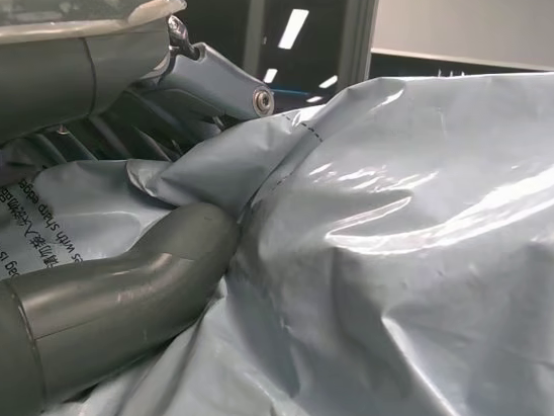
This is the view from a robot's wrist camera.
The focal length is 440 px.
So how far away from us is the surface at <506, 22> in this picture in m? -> About 2.56 m.
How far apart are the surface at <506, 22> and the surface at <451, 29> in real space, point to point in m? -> About 0.29 m.
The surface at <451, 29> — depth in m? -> About 2.58 m.
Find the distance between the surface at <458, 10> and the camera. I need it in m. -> About 2.56 m.
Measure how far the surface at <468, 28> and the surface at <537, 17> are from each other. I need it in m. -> About 0.36 m.
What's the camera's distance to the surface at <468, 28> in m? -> About 2.57 m.
